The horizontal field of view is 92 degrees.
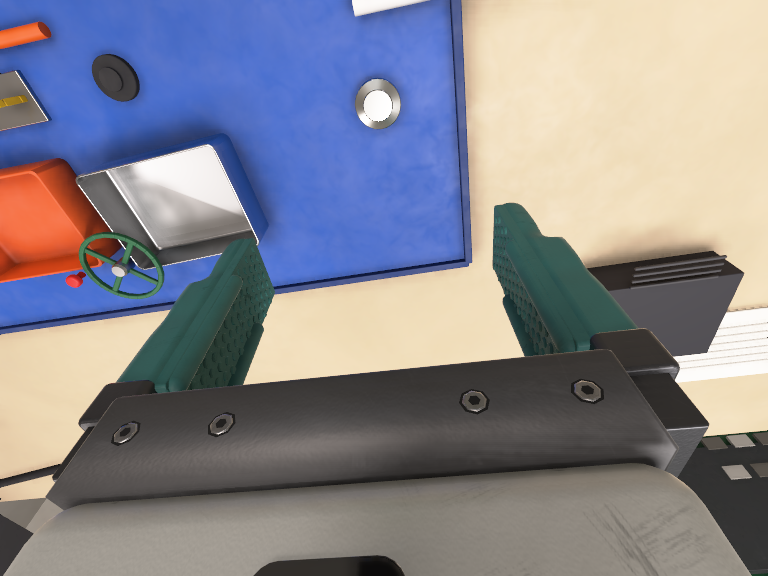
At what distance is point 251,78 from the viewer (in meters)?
0.469

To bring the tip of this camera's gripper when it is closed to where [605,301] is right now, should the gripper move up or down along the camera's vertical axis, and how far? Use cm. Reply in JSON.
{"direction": "down", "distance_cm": 1.8}

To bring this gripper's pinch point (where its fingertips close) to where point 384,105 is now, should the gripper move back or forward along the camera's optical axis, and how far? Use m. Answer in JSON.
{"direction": "forward", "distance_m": 0.318}

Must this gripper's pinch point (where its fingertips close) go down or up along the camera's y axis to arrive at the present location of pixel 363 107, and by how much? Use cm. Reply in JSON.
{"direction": "up", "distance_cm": 21.7}

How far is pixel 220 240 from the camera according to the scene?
0.589 metres

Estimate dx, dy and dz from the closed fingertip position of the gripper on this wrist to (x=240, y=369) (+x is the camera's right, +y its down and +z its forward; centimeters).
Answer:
(-4.4, 4.2, -3.1)

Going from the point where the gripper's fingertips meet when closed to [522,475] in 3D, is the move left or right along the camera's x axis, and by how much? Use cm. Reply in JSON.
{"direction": "right", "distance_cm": 2.2}

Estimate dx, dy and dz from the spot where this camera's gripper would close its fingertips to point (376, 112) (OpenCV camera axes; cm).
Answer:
(-0.6, -21.0, 32.3)

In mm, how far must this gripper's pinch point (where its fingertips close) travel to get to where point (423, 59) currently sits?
408

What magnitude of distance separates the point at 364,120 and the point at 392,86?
0.176 ft

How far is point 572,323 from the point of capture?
85mm

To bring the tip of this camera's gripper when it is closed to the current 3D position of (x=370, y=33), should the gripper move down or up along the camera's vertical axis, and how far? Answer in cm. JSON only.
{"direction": "up", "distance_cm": 28.8}

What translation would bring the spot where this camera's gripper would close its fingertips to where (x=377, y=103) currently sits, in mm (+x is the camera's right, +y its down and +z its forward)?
(-5, -219, 317)

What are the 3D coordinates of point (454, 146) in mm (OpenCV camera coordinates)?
(99, -198, 518)

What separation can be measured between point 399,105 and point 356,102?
2.18 inches

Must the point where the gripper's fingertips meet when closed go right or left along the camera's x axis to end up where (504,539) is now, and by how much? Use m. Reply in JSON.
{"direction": "right", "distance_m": 0.017}

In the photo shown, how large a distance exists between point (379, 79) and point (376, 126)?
55 mm

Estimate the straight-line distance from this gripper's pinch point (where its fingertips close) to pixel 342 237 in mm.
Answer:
458

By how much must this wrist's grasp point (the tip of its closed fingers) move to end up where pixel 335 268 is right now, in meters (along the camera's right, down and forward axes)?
(-0.080, -0.019, 0.484)

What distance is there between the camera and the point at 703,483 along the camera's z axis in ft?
5.049
